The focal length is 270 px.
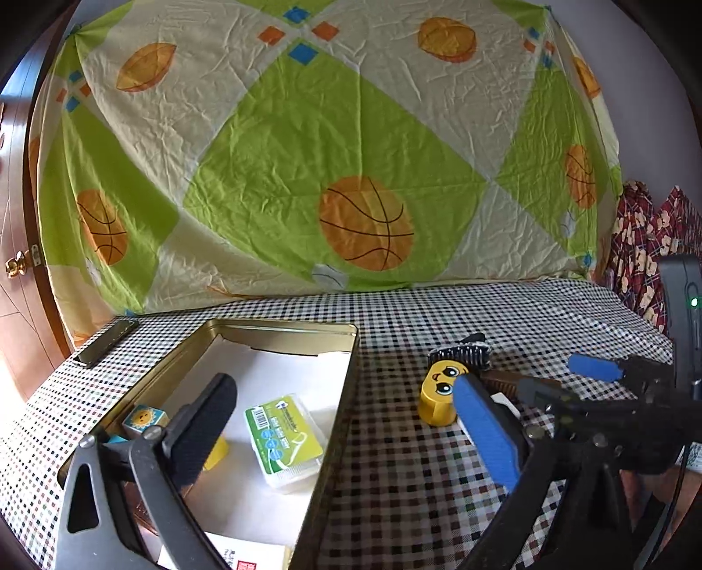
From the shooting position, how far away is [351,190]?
391 mm

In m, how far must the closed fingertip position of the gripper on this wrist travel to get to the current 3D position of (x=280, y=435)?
0.091

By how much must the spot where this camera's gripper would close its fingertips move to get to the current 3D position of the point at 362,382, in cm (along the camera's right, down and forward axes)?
(2.0, 5.3, 14.2)

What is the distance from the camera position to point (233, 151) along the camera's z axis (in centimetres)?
34.5

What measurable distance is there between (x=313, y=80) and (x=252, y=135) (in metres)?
0.133

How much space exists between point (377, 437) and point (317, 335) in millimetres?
134

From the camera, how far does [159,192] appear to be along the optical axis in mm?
361

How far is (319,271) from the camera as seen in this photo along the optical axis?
1.497 feet

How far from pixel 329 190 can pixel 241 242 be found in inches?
6.66

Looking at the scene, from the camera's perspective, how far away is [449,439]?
19.2 centimetres

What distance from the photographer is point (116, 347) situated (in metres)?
0.336

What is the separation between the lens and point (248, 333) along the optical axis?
1.049 feet

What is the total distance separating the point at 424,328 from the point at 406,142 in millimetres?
292

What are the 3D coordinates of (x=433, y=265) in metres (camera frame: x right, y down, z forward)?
(0.161, -0.060, 0.457)

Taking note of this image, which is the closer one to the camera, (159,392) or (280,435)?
(280,435)

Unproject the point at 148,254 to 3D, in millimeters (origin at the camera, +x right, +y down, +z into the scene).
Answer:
(-363, -85, 397)

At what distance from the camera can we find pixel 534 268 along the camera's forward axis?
472mm

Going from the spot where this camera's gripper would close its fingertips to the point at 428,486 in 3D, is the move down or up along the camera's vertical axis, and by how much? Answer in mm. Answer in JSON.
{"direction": "down", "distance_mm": 102}

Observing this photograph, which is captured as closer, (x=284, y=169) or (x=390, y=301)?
(x=284, y=169)

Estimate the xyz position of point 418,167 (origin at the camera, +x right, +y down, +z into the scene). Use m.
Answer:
(0.122, -0.214, 0.385)

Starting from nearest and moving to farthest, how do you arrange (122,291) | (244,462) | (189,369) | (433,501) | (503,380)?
(433,501)
(244,462)
(503,380)
(189,369)
(122,291)

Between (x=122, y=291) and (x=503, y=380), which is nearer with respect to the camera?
(x=503, y=380)

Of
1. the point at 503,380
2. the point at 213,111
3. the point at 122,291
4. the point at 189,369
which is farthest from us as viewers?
the point at 122,291

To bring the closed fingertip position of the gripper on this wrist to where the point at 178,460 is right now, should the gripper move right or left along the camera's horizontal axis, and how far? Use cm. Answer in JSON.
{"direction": "left", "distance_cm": 5.1}

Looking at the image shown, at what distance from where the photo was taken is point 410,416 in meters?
0.224

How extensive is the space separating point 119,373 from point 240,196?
329mm

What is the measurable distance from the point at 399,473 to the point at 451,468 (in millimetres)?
41
